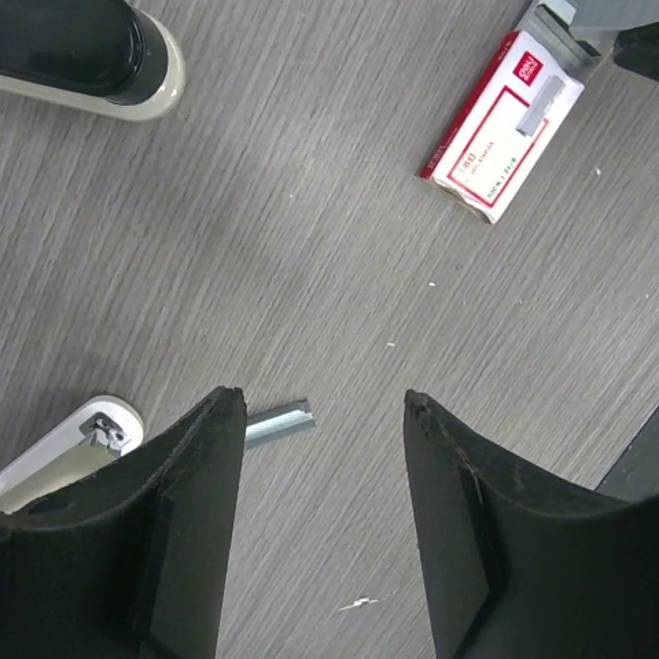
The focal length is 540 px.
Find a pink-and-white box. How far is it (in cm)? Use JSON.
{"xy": [522, 96], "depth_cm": 22.0}
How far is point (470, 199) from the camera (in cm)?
23.0
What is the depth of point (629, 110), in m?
0.245
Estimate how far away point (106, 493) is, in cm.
7.7
